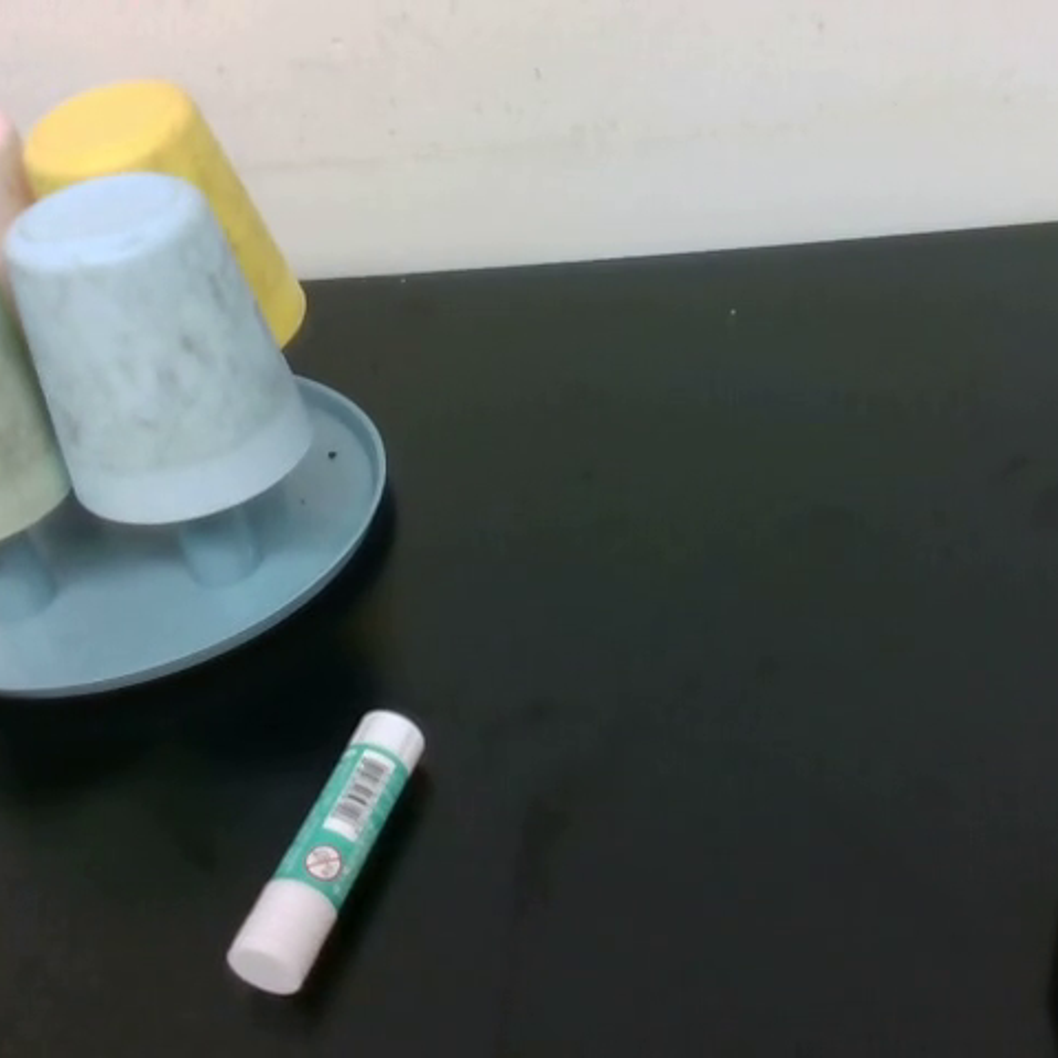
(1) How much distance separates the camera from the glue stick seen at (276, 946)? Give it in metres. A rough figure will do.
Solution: The depth is 0.30 m.
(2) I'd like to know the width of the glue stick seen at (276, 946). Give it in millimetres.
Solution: The glue stick seen at (276, 946): about 17 mm.
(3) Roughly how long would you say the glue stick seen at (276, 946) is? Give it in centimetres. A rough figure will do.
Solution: 8 cm.
